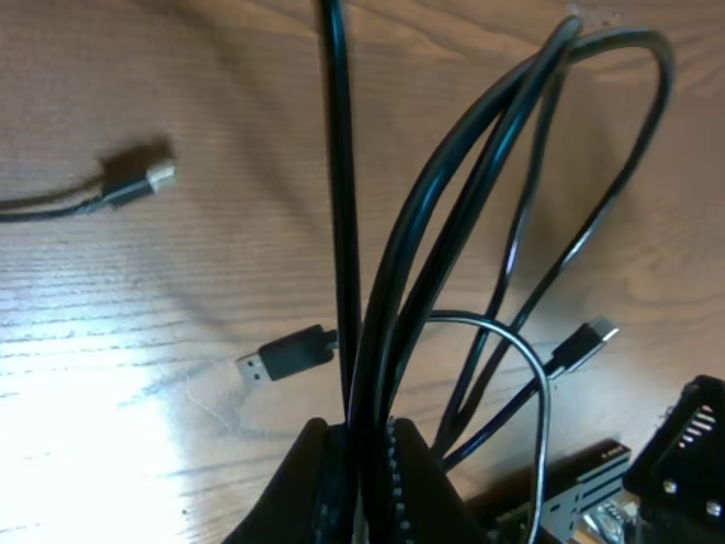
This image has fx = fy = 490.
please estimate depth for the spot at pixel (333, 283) Roughly 31.2 cm from the viewpoint.
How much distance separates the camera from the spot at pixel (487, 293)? 38.9 cm, roughly.
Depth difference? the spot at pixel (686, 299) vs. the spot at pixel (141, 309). The spot at pixel (686, 299) sits 31.8 cm further back.
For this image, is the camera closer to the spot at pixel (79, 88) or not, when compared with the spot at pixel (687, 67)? Yes
